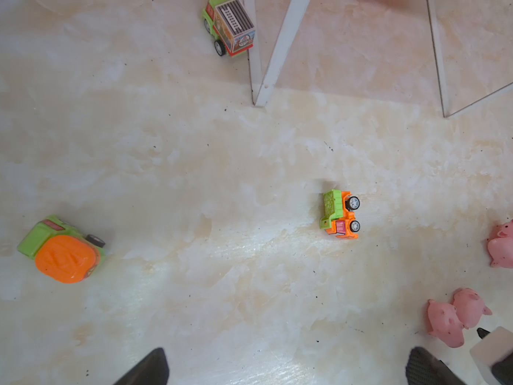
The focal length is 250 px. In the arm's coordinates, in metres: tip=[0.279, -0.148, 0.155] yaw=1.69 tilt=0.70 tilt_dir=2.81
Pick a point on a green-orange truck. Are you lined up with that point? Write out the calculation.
Green-orange truck: at (62, 250)
Where the gripper would land if it went straight down: (232, 300)
Offset right in the picture ≈ -0.115 m
Offset up in the picture ≈ 0.041 m
Picture right, in the arm's axes = (cos(yaw), sin(yaw)) = (cos(1.69), sin(1.69)) = (-0.119, 0.993)
Picture up, in the arm's axes = (-sin(yaw), cos(yaw)) = (-0.993, -0.119)
Move = offset right · picture right + offset up · picture up = -0.115 · (-0.119, 0.993) + 0.041 · (-0.993, -0.119) = (-0.027, -0.119) m
New position = tip + move = (0.279, -0.148) + (-0.027, -0.119) = (0.252, -0.267) m
Length of the move = √((-0.027)² + (-0.119)²) = 0.122 m
Lined up (within 0.02 m)? 0.122 ≥ 0.02, so no
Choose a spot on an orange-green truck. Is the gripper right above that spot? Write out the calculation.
Orange-green truck: at (341, 215)
Where the gripper would land if it went straight down: (232, 300)
Offset right in the picture ≈ 0.102 m
Offset up in the picture ≈ 0.074 m
Picture right, in the arm's axes = (cos(yaw), sin(yaw)) = (cos(1.69), sin(1.69)) = (-0.119, 0.993)
Picture up, in the arm's axes = (-sin(yaw), cos(yaw)) = (-0.993, -0.119)
Move = offset right · picture right + offset up · picture up = 0.102 · (-0.119, 0.993) + 0.074 · (-0.993, -0.119) = (-0.086, 0.092) m
New position = tip + move = (0.279, -0.148) + (-0.086, 0.092) = (0.193, -0.056) m
Length of the move = √((-0.086)² + 0.092²) = 0.126 m
Lined up (within 0.02 m)? 0.126 ≥ 0.02, so no
